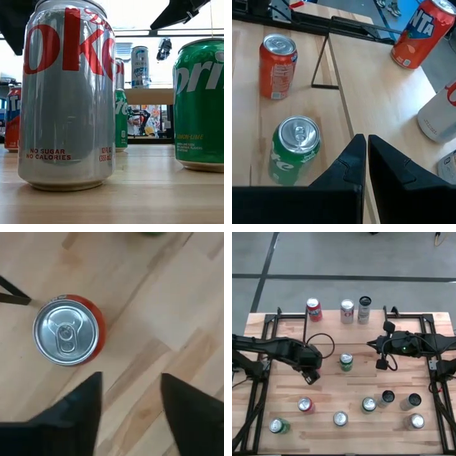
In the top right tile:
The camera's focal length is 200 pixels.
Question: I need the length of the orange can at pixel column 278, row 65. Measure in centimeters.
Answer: ~12.5 cm

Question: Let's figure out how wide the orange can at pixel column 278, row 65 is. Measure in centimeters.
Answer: ~6.1 cm

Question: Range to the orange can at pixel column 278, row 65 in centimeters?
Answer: ~34.4 cm

